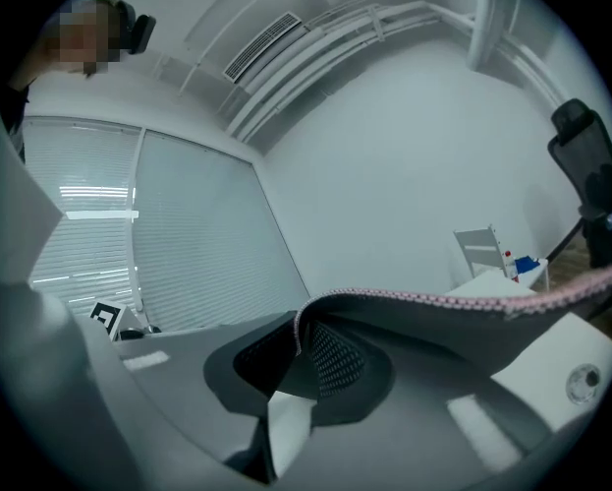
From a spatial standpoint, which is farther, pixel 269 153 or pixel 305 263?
pixel 269 153

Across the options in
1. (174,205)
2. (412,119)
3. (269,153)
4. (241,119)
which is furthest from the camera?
(269,153)

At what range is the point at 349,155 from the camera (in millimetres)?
1000

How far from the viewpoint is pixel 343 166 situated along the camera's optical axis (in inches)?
40.58

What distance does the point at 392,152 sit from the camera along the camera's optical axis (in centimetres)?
82.8

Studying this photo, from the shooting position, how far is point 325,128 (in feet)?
3.575

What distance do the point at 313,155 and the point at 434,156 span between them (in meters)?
0.929

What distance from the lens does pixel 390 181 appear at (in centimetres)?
85.7

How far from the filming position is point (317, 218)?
113.9cm

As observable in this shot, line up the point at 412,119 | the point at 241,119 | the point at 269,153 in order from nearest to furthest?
the point at 412,119 → the point at 241,119 → the point at 269,153

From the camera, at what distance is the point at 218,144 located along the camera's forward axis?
0.969 metres

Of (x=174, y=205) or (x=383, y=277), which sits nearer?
(x=174, y=205)

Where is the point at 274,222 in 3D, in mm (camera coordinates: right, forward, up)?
(-245, 1131, 176)

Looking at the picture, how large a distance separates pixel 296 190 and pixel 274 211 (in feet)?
0.883

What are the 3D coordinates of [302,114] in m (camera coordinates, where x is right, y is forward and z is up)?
(-0.045, 1.219, 1.343)

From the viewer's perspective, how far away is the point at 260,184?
1.212 metres

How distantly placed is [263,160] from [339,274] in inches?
56.01

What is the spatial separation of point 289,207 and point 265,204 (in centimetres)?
22.5

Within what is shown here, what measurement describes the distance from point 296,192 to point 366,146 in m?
0.685

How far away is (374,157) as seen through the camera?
35.37 inches

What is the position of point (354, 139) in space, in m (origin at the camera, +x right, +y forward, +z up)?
(0.372, 0.966, 0.822)

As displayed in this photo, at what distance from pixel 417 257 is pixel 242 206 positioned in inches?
46.16

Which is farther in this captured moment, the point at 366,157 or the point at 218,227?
the point at 366,157
